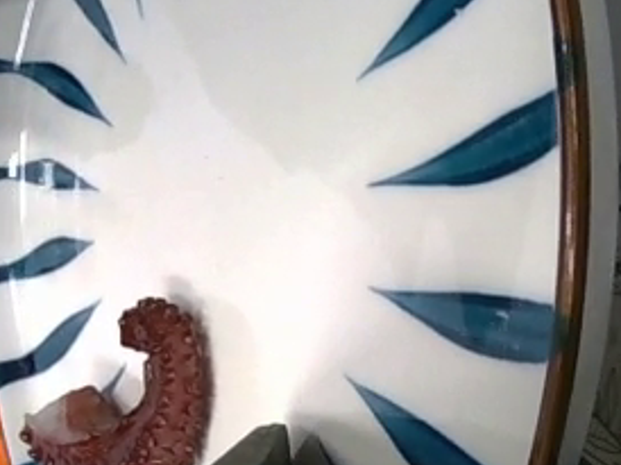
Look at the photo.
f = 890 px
Given the surface at (78, 112) and the surface at (384, 311), the farther one from the lens is the surface at (78, 112).
Between the surface at (30, 307) and the surface at (615, 425), the more distant from the lens is the surface at (30, 307).
From the lens, the surface at (14, 389) is about 24.1 cm away.
Along the camera's viewing axis, the surface at (21, 3) is 23.0 cm out.
The surface at (490, 323) lies at roughly 12.8 cm from the camera.
